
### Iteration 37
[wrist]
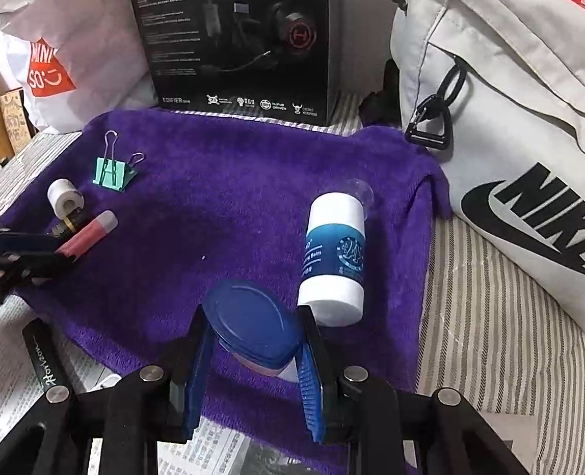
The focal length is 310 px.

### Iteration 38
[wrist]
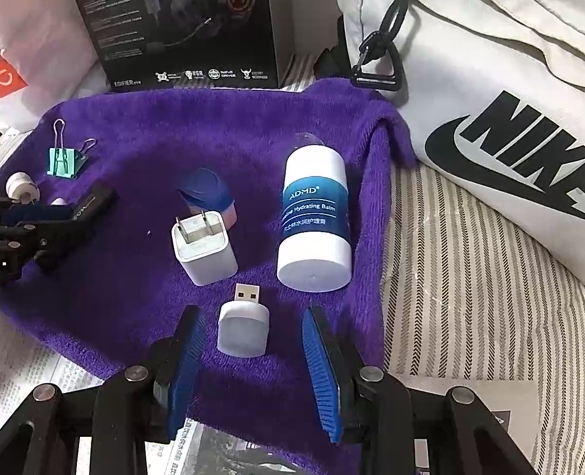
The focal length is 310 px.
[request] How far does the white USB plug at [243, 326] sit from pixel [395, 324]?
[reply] 8.0cm.
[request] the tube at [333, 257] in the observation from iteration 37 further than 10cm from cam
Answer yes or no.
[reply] Yes.
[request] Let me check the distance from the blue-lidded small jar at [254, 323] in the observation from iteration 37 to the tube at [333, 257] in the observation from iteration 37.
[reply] 8.0cm.
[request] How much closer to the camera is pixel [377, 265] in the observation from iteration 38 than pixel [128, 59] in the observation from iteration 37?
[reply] 15.1cm.
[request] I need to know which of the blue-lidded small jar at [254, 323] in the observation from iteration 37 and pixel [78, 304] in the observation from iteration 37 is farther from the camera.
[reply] Pixel [78, 304] in the observation from iteration 37.
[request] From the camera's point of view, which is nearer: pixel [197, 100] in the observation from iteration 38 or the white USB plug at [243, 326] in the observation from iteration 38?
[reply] The white USB plug at [243, 326] in the observation from iteration 38.
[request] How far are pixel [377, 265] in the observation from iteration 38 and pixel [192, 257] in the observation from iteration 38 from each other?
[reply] 8.5cm.
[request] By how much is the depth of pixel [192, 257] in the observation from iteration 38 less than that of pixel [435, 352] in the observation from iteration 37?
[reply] 2.5cm.
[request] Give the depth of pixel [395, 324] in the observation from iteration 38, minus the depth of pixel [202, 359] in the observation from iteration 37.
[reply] 6.8cm.
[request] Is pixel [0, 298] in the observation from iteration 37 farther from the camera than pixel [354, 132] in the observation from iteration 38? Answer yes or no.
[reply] No.
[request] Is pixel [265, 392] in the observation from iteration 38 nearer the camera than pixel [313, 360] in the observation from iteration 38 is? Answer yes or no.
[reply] No.
